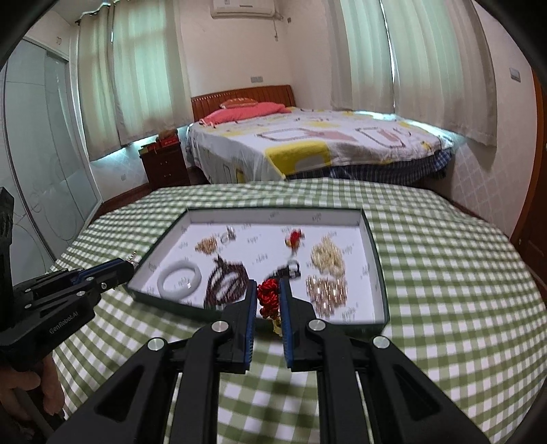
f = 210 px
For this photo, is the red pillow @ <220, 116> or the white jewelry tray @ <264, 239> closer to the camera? the white jewelry tray
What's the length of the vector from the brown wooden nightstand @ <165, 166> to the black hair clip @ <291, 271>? approximately 215.1 cm
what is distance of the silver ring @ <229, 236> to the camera approximately 35.8 cm
